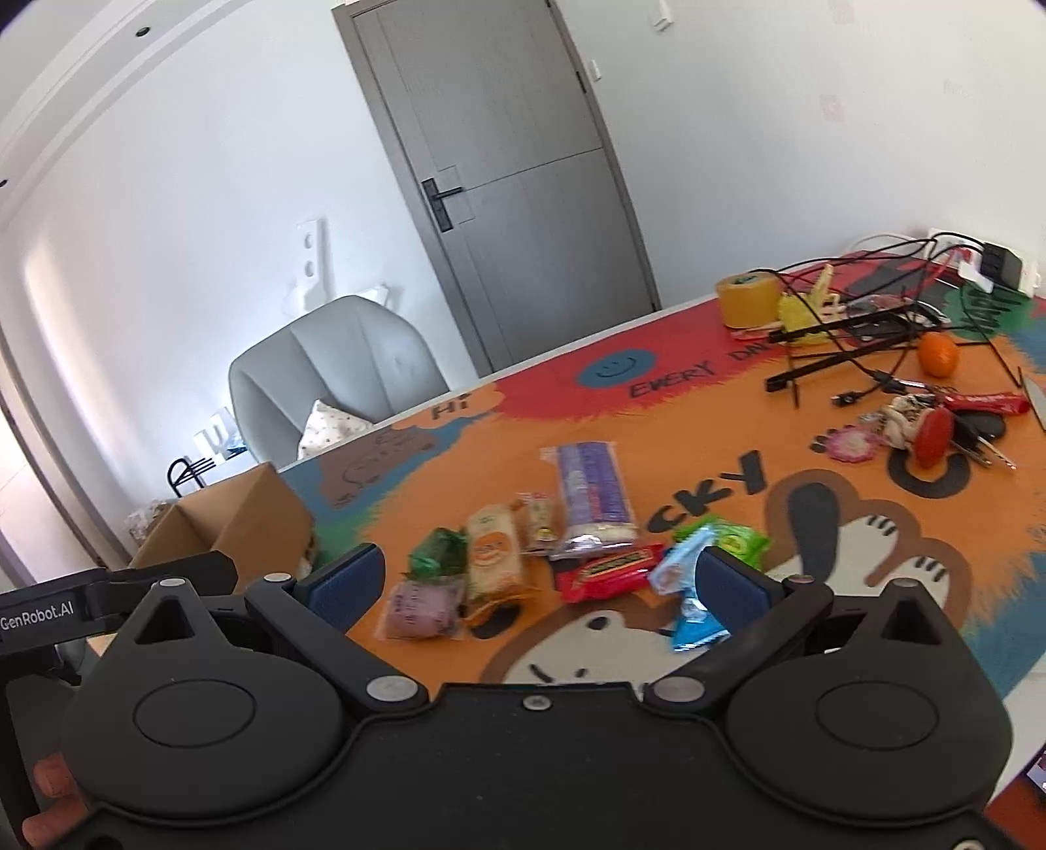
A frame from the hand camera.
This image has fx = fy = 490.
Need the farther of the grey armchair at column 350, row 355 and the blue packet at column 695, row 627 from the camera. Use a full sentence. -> Comparing how far the grey armchair at column 350, row 355 and the blue packet at column 695, row 627 are from the camera, the farther is the grey armchair.
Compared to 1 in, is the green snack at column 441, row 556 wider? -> yes
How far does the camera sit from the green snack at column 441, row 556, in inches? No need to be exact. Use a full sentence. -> The green snack at column 441, row 556 appears at a camera distance of 13 in.
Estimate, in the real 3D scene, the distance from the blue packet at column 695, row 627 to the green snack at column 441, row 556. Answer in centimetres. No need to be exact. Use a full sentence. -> The 3D distance between the blue packet at column 695, row 627 and the green snack at column 441, row 556 comes to 18 cm.
